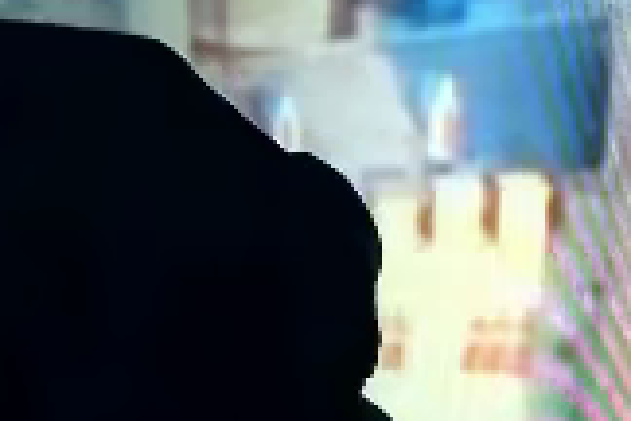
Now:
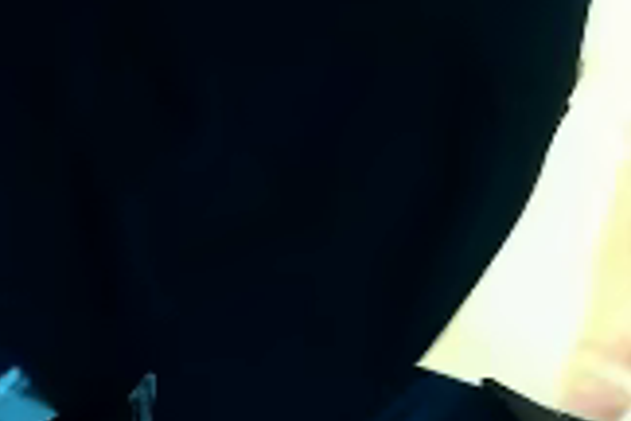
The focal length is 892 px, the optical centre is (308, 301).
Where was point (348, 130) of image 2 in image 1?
out of view
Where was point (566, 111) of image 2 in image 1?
out of view
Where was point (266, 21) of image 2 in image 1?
out of view
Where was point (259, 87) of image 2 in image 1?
out of view
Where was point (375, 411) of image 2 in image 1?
out of view
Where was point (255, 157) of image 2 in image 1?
out of view
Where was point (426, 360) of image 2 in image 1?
out of view
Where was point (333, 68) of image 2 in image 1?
out of view
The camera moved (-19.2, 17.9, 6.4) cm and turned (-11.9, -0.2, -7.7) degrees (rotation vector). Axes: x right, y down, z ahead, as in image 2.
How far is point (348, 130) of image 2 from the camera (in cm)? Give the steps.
In image 1: out of view, so can't triangulate
Depth by eye ≈ 26.8 cm
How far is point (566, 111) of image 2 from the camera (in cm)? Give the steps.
In image 1: out of view, so can't triangulate
Depth by eye ≈ 25.0 cm
